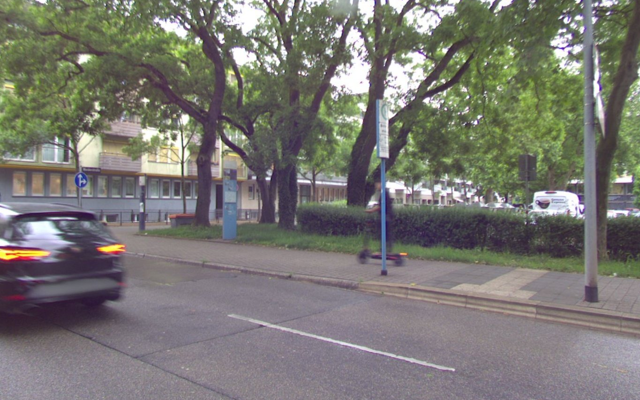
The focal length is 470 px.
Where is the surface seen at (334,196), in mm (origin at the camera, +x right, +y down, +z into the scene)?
(1964, -486, 66850)

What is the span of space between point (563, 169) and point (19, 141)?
169 feet

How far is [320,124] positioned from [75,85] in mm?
16153

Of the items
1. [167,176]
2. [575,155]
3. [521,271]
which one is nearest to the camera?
[521,271]

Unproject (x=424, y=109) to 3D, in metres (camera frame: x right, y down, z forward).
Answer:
(4.36, -3.74, 20.20)

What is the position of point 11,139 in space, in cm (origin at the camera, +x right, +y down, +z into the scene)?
(-1629, -311, 2332)

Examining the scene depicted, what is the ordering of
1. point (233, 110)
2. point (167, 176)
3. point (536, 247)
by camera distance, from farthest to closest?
point (167, 176) → point (233, 110) → point (536, 247)

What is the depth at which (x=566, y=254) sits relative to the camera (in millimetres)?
12786

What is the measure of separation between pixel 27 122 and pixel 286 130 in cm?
1404

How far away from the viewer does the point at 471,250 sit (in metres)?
14.0

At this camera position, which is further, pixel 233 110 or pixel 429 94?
pixel 233 110

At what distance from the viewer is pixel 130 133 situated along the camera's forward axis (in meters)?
37.6

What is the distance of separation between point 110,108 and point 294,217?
439 inches

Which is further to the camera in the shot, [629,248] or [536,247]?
[536,247]

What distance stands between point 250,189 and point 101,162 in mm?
24132

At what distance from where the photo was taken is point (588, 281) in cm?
882

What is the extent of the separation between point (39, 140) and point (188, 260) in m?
17.0

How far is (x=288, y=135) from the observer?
20.3 meters

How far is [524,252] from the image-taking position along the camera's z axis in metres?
13.4

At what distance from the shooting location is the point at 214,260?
39.5 feet

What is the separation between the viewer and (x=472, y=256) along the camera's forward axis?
37.2 ft

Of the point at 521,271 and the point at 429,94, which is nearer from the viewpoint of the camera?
the point at 521,271

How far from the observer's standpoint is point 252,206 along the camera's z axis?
52.6m
